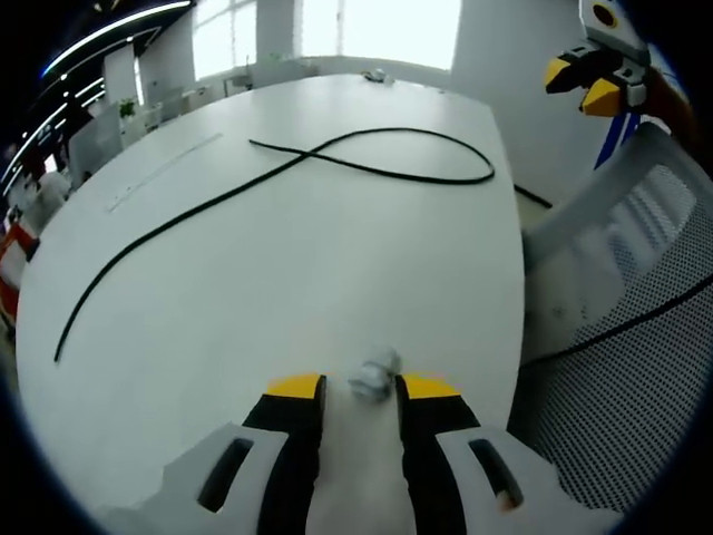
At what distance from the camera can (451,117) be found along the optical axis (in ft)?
1.893

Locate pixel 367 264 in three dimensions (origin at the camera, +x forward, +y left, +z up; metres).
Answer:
(0.181, -0.005, 0.004)

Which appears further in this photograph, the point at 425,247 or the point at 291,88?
the point at 291,88

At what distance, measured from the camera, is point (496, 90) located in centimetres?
130.6

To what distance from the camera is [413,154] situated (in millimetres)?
326

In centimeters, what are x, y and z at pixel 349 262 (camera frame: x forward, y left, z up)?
(18.1, 0.8, 0.6)

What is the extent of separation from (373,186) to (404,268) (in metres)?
0.117

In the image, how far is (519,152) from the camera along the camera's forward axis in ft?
5.252

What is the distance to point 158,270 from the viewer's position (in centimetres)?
16.0

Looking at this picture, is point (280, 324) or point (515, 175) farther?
point (515, 175)

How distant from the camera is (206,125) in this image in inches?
17.57

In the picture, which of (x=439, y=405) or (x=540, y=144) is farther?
(x=540, y=144)

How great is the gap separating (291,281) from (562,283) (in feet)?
0.789

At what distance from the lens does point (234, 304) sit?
15.0 cm

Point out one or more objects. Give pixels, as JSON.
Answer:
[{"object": "cable gland", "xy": [373, 378]}]

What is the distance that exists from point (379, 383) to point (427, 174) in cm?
27.1

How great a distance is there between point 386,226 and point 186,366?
197 millimetres

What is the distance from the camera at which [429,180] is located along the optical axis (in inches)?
10.64
